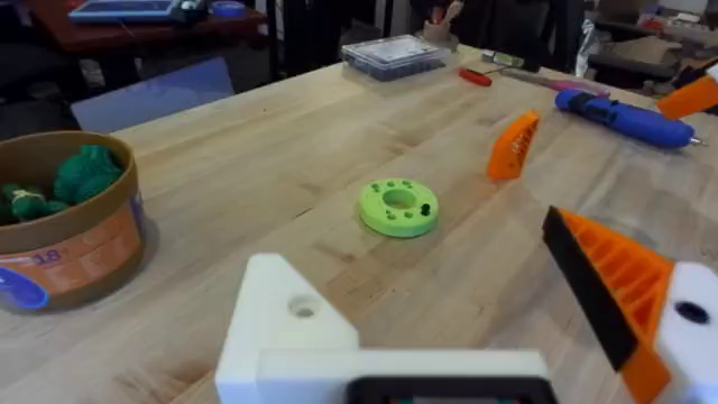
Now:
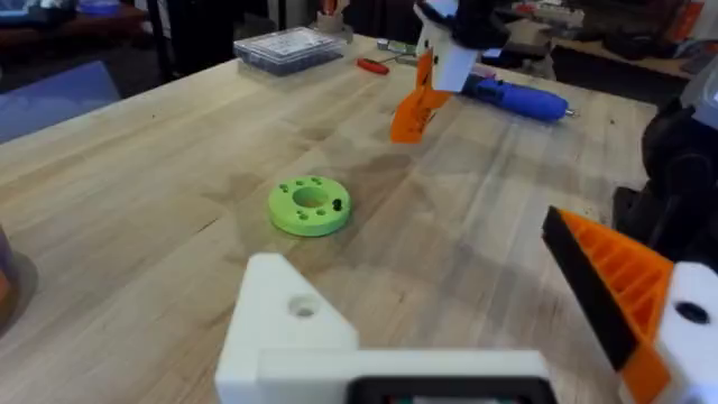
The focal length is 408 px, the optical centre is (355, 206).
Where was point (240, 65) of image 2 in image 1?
[345, 69]
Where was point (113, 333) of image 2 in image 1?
[214, 297]
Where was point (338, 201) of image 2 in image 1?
[426, 206]
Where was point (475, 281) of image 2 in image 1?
[562, 306]
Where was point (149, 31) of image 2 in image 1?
[265, 33]
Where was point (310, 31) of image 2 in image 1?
[415, 40]
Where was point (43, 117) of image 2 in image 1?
[169, 104]
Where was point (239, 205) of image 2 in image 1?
[332, 199]
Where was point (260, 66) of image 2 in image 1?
[364, 71]
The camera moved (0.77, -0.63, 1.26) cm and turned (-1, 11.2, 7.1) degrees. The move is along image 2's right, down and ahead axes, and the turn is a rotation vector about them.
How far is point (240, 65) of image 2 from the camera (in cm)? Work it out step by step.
In image 1: (345, 69)
Lens distortion: small
With the camera's turn undone = (345, 69) rotated by (1, -11.2, -7.1) degrees = (245, 64)
Disparity in x = 245 − 240 = 5 px, too small to triangulate
Depth by eye ≈ 79.2 cm
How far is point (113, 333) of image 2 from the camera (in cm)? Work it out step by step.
In image 1: (214, 297)
Lens distortion: small
With the camera's turn undone = (214, 297) rotated by (1, -11.2, -7.1) degrees = (132, 321)
Disparity in x = 132 − 113 = 19 px
Pixels from centre = 132 − 355 = -223 px
Depth = (focal length × move right − pixels from centre × move ahead) / disparity = (408 × 0.77 − (-223) × 1.26) / 19 = (314.16 − (-280.98)) / 19 = 595.14 / 19 = 31.3 cm
